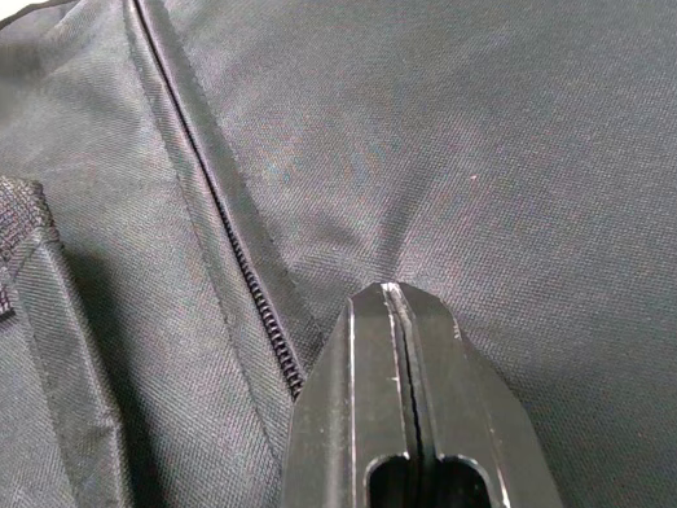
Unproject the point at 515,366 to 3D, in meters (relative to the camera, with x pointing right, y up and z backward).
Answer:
(0.032, -0.020, -0.092)

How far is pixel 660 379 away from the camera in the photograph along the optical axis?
85mm

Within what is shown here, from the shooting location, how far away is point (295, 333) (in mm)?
102

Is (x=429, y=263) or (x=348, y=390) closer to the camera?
(x=348, y=390)

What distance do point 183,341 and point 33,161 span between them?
0.096 meters

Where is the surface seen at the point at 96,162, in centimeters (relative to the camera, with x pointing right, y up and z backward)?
(-7.3, 2.7, -15.2)

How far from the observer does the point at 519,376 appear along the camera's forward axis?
0.298 ft

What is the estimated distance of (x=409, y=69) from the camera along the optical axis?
13.4cm

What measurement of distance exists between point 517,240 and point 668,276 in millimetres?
28

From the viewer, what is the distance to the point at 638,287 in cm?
9.3

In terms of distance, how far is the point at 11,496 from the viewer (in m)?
0.102

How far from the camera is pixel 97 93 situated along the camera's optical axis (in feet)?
0.559

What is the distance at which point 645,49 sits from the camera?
122 millimetres

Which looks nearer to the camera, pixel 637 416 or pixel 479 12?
pixel 637 416

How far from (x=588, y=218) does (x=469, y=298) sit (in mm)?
30

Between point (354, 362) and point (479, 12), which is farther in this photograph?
point (479, 12)

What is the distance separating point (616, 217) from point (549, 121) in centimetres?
2.9

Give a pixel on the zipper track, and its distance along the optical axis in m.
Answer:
[245,263], 0.115 m
